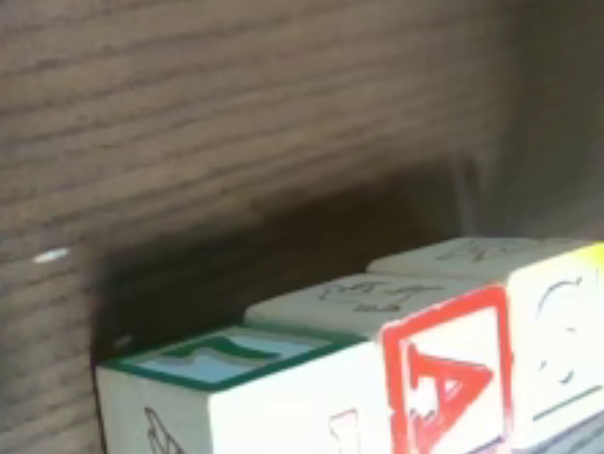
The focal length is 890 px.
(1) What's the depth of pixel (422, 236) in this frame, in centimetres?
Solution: 18.3 centimetres
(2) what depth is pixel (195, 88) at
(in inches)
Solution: 5.7 inches
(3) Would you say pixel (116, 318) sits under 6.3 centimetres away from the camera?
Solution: no
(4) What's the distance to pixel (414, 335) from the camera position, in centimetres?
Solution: 13.0 centimetres
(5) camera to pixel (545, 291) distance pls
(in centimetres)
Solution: 15.2 centimetres
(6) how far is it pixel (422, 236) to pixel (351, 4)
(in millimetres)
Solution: 47 millimetres
